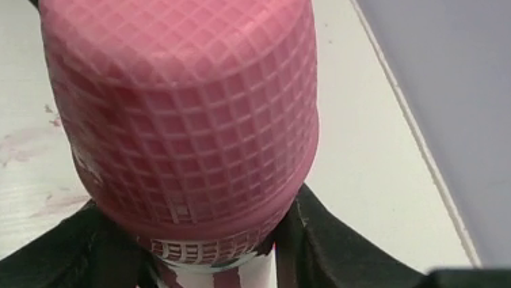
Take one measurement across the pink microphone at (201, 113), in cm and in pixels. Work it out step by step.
Real size ≈ 4.2 cm
Edges: (66, 128), (315, 102)
Apparent size = √((315 - 66)² + (128 - 102)²) = 250 px
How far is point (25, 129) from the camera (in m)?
0.483
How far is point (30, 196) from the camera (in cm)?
45.6
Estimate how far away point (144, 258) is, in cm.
11.3
